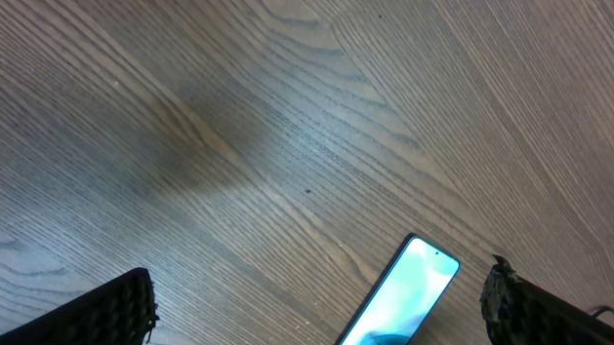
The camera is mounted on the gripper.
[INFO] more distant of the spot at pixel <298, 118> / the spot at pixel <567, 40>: The spot at pixel <567, 40>.
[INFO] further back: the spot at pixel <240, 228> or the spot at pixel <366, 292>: The spot at pixel <366, 292>.
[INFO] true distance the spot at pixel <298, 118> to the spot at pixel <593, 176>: 373 mm.
